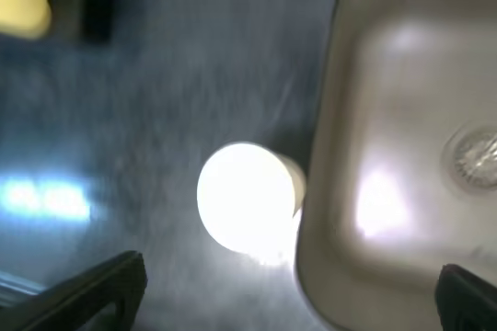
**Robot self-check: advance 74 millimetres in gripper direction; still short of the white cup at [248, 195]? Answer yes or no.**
yes

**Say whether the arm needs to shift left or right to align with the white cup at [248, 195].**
left

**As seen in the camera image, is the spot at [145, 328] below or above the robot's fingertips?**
below

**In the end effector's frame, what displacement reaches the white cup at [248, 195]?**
29 millimetres to the left; 31 millimetres down; 93 millimetres forward

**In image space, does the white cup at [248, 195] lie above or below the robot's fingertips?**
above

